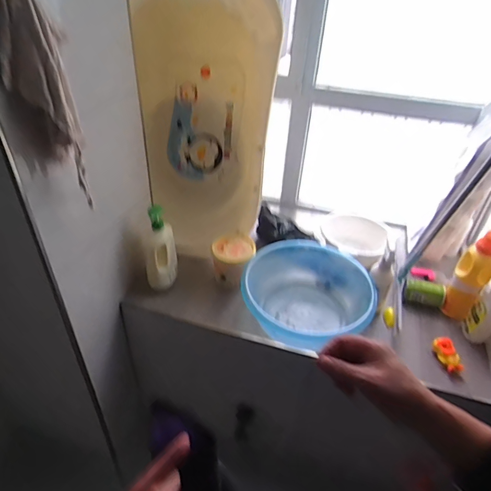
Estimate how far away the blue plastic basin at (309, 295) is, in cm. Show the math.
Opposite edges: (241, 294), (377, 294)
Actual span ≈ 39.9 cm
Span in pixels = 377 - 241 = 136 px
Focal length ≈ 380 px
Depth = focal length * actual span / span in pixels = 380 * 39.9 / 136 = 111.5 cm
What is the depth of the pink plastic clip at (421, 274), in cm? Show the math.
Opposite edges: (410, 271), (436, 276)
Actual span ≈ 9.0 cm
Span in pixels = sqrt((436 - 410)^2 + (276 - 271)^2) = 26 px
Depth = focal length * actual span / span in pixels = 380 * 9.0 / 26 = 131.5 cm
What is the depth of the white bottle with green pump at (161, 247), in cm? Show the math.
Opposite edges: (158, 204), (162, 290)
Actual span ≈ 25.0 cm
Span in pixels = sqrt((162 - 158)^2 + (290 - 204)^2) = 86 px
Depth = focal length * actual span / span in pixels = 380 * 25.0 / 86 = 110.5 cm
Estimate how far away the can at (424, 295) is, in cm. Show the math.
Opposite edges: (403, 289), (445, 297)
Actual span ≈ 13.0 cm
Span in pixels = sqrt((445 - 403)^2 + (297 - 289)^2) = 43 px
Depth = focal length * actual span / span in pixels = 380 * 13.0 / 43 = 114.9 cm
